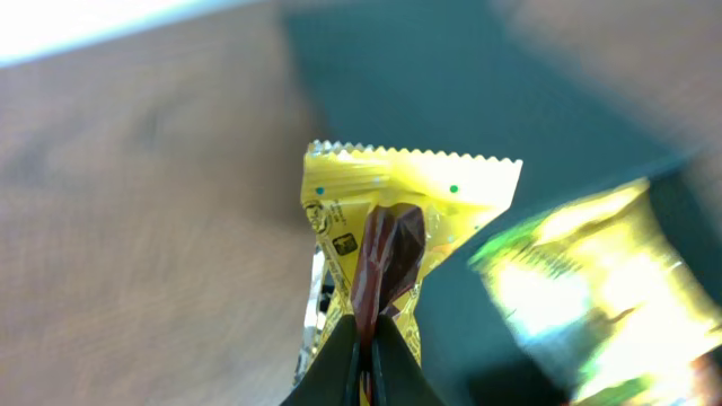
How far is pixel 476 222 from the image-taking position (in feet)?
0.292

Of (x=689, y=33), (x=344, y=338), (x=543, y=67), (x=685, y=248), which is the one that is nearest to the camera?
(x=344, y=338)

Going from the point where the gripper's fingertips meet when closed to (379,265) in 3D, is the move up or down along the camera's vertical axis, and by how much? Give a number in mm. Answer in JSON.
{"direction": "up", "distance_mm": 20}

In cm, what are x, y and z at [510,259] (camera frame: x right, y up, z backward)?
(10.1, -3.9, -25.2)

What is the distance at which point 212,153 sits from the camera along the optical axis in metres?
0.279

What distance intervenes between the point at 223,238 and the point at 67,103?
164mm

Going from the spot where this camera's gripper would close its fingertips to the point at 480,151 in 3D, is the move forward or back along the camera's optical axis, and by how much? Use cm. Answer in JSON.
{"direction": "forward", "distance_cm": 13.7}

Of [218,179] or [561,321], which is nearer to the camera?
[561,321]

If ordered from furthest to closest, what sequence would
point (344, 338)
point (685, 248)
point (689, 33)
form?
point (689, 33) → point (685, 248) → point (344, 338)

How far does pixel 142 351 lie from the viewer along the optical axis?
23.8 cm

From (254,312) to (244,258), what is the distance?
38 millimetres

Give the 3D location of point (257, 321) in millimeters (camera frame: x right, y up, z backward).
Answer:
(-72, -81, -249)

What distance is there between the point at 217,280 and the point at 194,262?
0.021 meters

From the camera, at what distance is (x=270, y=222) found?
0.268 meters

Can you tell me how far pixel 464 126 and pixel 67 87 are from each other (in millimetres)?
303

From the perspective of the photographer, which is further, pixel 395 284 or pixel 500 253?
pixel 500 253

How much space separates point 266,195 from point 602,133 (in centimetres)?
23.3

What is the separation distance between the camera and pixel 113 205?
26.1 cm

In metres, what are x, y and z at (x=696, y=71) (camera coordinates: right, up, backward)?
(0.314, 0.125, -0.343)

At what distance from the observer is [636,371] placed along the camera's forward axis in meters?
0.231

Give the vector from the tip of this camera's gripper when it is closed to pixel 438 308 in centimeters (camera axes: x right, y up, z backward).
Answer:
(5.4, -4.1, -16.5)

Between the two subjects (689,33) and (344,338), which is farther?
(689,33)

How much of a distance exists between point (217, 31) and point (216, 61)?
30 mm

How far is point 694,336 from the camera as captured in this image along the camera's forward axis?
233mm

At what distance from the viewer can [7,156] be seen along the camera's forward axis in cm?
26.4

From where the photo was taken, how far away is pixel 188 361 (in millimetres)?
239

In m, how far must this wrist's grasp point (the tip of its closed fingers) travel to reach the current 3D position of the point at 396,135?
0.174
